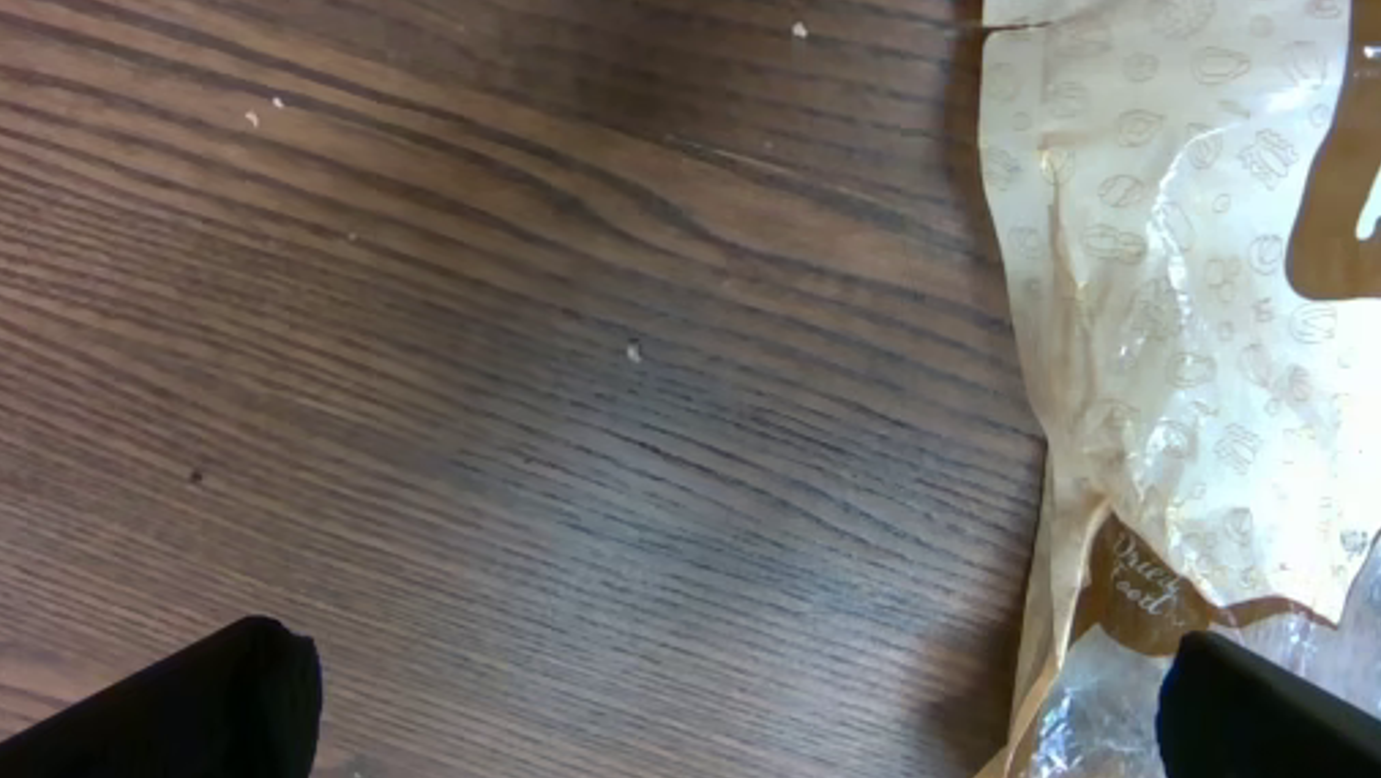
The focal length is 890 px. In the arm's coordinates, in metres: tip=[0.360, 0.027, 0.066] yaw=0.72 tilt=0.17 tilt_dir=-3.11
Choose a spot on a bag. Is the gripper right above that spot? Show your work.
Bag: at (1292, 61)
Where the gripper would land: (778, 410)
Gap right in the image ≈ 0.065 m
Gap up in the image ≈ 0.062 m
Image right, in the arm's axes = (cos(yaw), sin(yaw)) = (cos(0.72), sin(0.72)) = (0.752, 0.659)
Image up, in the arm's axes = (-sin(yaw), cos(yaw)) = (-0.659, 0.752)
Move = gap right × image right + gap up × image up = 0.065 × (0.752, 0.659) + 0.062 × (-0.659, 0.752) = (0.008, 0.089) m
Goal = tip + move = (0.360, 0.027) + (0.008, 0.089) = (0.368, 0.116) m
Distance to move = √(0.008² + 0.089²) = 0.089 m
Lined up (within 0.02 m)? 0.089 ≥ 0.02, so no
